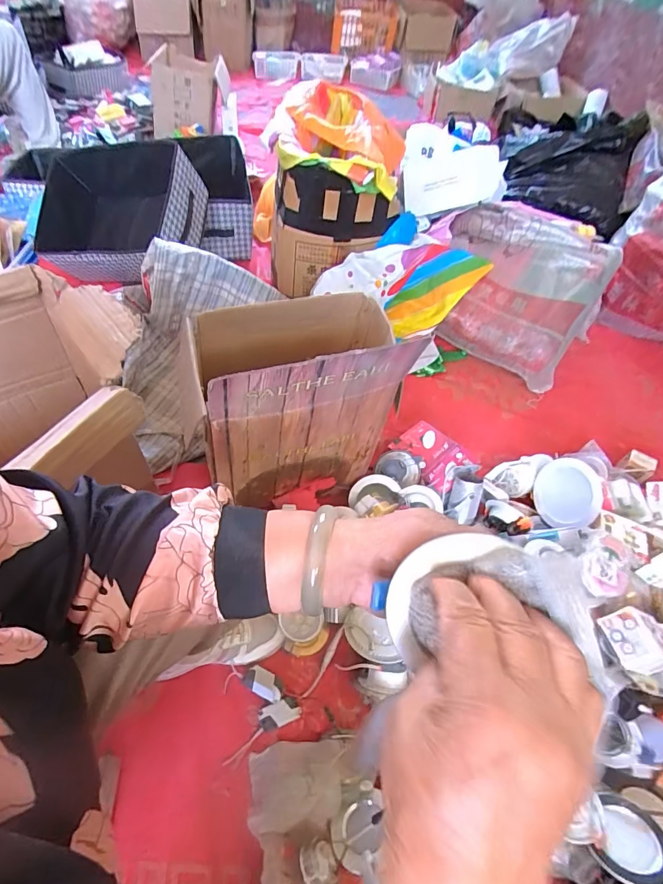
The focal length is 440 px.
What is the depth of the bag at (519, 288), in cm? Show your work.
Edge pixels: (449, 228), (600, 307)
Physical size ≈ 43.7 cm
Size in pixels = √((600 - 449)² + (307 - 228)²) = 170 px
Distance = focal length · physical size / size in pixels = 440 · 43.7 / 170 = 113.1 cm
